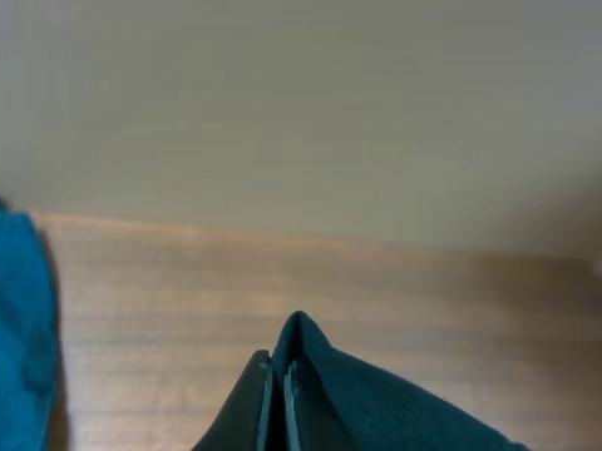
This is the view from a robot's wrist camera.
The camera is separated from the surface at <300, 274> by 28.1 inches.
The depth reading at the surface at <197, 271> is 26.1 inches.
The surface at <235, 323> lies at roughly 24.2 inches from the camera.
